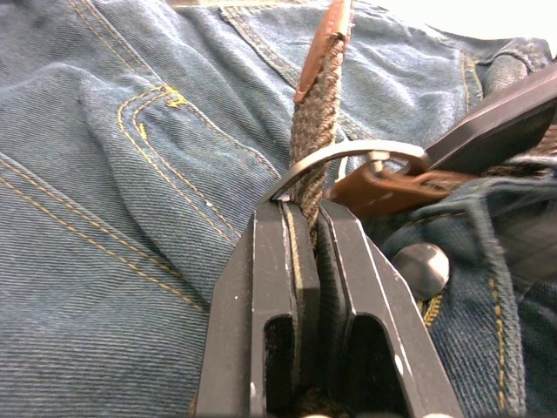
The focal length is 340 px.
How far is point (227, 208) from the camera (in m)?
0.125
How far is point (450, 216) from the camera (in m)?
0.092
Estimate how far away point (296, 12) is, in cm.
26.3
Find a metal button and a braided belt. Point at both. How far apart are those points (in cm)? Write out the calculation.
Metal button: pixel (419, 269), depth: about 9.1 cm
Braided belt: pixel (309, 138), depth: about 8.3 cm
Difference in the image plane: about 4.5 cm
Depth difference = 9.1 - 8.3 = 0.8 cm
Distance = sqrt(difference in the image plane^2 + depth difference^2) = sqrt(4.5^2 + 0.8^2) = 4.6 cm
